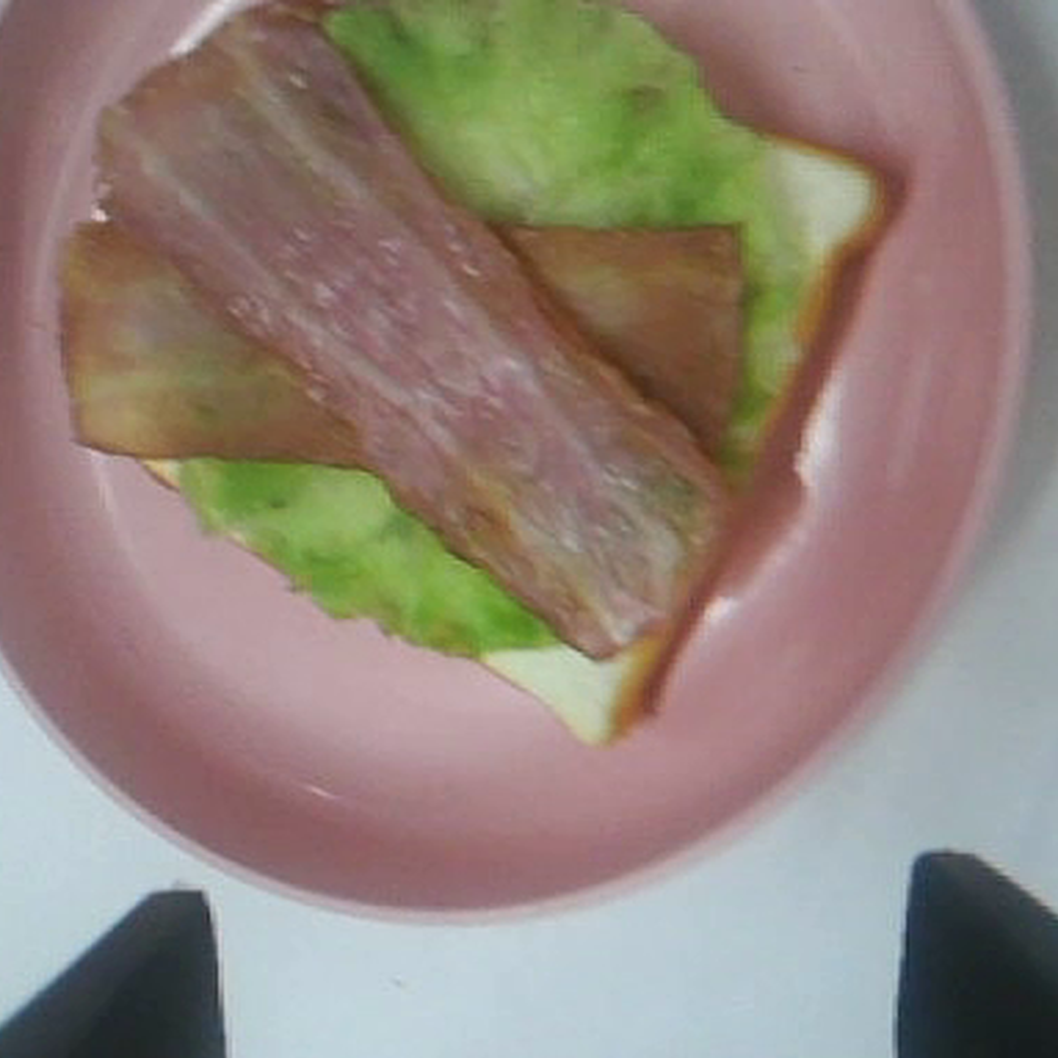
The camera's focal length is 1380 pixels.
Is the bacon strip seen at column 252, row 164 neither right of the centre nor in the exact middle of the photo?
A) no B) yes
=> B
The bacon strip would end up on which side, left or right, if the picture were turned through 180°?
A) left B) right
=> B
